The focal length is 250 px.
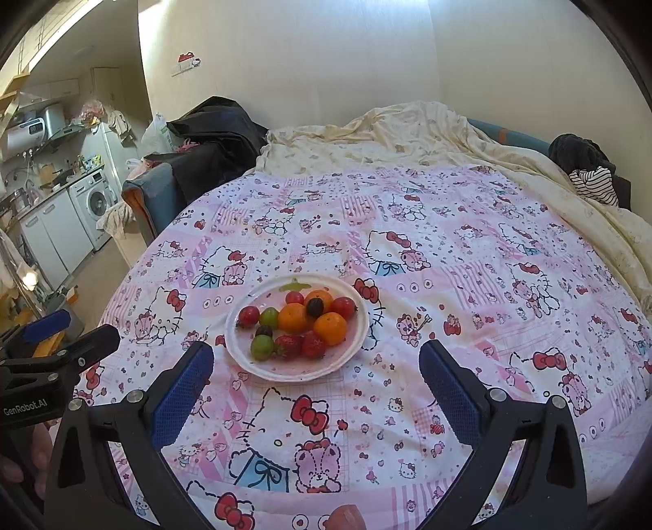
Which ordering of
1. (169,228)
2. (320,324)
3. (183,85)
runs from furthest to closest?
(183,85), (169,228), (320,324)

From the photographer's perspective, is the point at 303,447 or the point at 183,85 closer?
the point at 303,447

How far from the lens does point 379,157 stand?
3.360 ft

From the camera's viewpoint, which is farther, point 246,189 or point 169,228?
point 246,189

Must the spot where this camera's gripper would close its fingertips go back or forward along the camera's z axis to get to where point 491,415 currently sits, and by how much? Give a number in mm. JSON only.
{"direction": "back", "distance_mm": 74}

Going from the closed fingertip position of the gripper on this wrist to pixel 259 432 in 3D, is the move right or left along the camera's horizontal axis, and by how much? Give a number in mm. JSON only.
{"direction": "left", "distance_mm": 62}

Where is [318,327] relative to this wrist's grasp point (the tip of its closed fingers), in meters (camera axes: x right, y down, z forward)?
(0.002, 0.036, 0.187)

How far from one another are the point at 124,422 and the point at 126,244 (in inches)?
41.57

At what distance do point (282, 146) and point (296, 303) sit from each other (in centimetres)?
122.0

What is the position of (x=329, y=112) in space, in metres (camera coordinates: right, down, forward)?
(0.093, -1.037, 1.412)

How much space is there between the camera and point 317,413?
245 mm

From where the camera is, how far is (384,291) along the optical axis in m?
0.360

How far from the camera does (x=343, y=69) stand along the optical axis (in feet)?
4.042

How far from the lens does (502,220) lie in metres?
0.488

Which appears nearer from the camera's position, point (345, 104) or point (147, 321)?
point (147, 321)

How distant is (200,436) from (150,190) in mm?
576

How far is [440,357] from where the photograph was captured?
0.094 meters

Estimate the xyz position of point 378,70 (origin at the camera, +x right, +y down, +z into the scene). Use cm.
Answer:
(41.4, -132.1, 122.9)

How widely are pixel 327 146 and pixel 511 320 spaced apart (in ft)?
4.021

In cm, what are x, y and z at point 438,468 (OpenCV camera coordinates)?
(11.5, 18.5, 15.9)

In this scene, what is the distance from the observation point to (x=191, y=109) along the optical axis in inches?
50.37

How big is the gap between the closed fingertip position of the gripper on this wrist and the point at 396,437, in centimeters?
16.6

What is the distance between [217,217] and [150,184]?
0.702 feet

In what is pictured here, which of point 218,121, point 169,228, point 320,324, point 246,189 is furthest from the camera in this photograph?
point 218,121

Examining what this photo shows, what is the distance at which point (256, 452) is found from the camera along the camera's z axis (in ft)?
0.653

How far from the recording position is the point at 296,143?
1.311 m

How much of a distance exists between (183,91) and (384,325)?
183.5 cm
